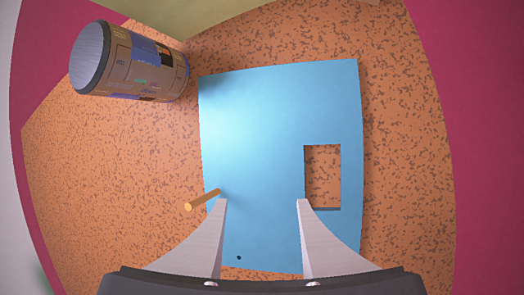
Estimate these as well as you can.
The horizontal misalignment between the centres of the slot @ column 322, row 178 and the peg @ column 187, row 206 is 10.8 centimeters.
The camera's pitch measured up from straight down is 17°.
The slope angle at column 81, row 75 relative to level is 0°.
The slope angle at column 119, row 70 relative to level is 90°.
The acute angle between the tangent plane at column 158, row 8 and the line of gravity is 0°.
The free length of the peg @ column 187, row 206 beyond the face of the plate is 5.6 centimeters.
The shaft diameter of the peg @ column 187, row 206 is 0.7 centimeters.
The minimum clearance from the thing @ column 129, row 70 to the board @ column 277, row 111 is 1.5 centimeters.
